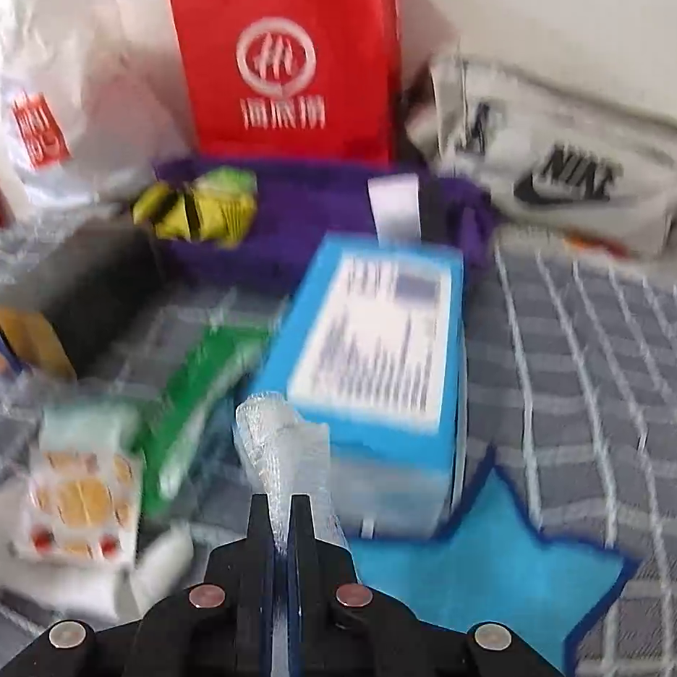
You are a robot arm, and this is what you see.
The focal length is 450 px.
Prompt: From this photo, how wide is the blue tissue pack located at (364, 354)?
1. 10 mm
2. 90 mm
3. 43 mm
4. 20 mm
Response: 2. 90 mm

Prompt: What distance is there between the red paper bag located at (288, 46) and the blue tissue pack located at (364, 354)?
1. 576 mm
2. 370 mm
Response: 2. 370 mm

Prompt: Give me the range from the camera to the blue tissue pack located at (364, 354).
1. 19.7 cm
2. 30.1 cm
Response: 1. 19.7 cm

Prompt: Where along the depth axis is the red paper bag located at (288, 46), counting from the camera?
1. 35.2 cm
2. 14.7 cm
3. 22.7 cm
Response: 1. 35.2 cm

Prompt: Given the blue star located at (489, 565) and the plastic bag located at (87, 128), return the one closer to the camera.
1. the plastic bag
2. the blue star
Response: 2. the blue star

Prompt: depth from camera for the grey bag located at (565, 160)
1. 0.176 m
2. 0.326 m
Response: 2. 0.326 m

